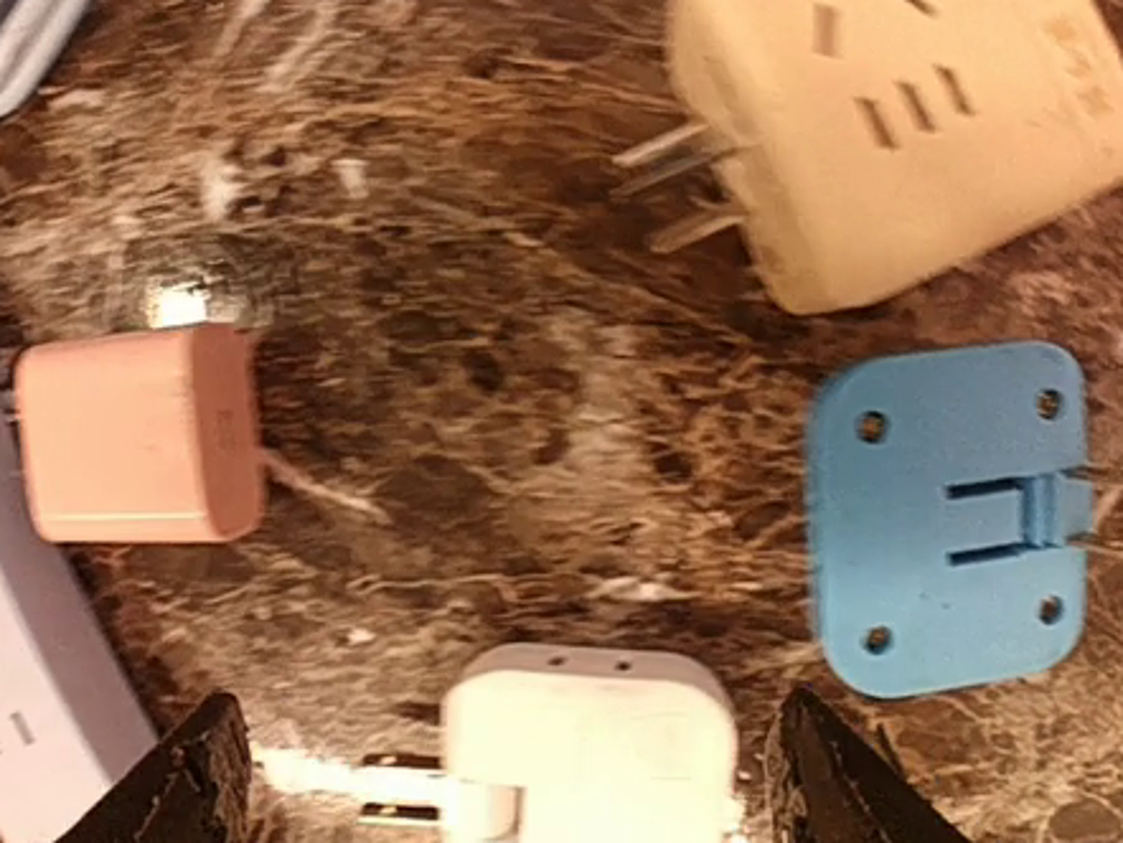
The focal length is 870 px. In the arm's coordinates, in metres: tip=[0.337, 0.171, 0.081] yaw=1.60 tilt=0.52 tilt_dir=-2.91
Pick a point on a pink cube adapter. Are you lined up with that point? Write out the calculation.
Pink cube adapter: at (135, 422)
Where the gripper would land: (553, 585)
Error right in the picture ≈ -0.075 m
Error up in the picture ≈ 0.033 m
Picture right, in the arm's axes = (cos(yaw), sin(yaw)) = (cos(1.60), sin(1.60)) = (-0.029, 1.000)
Picture up, in the arm's axes = (-sin(yaw), cos(yaw)) = (-1.000, -0.029)
Move = error right * picture right + error up * picture up = -0.075 * (-0.029, 1.000) + 0.033 * (-1.000, -0.029) = (-0.031, -0.076) m
Goal = tip + move = (0.337, 0.171) + (-0.031, -0.076) = (0.306, 0.095) m
Distance to move = sqrt((-0.031)^2 + (-0.076)^2) = 0.082 m
Lined up (within 0.02 m)? 0.082 >= 0.02, so no
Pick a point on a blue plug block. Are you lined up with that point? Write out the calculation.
Blue plug block: at (948, 498)
Where the gripper would land: (553, 585)
Error right in the picture ≈ 0.074 m
Error up in the picture ≈ 0.018 m
Picture right, in the arm's axes = (cos(yaw), sin(yaw)) = (cos(1.60), sin(1.60)) = (-0.029, 1.000)
Picture up, in the arm's axes = (-sin(yaw), cos(yaw)) = (-1.000, -0.029)
Move = error right * picture right + error up * picture up = 0.074 * (-0.029, 1.000) + 0.018 * (-1.000, -0.029) = (-0.020, 0.073) m
Goal = tip + move = (0.337, 0.171) + (-0.020, 0.073) = (0.317, 0.244) m
Distance to move = sqrt((-0.020)^2 + 0.073^2) = 0.076 m
Lined up (within 0.02 m)? 0.076 >= 0.02, so no
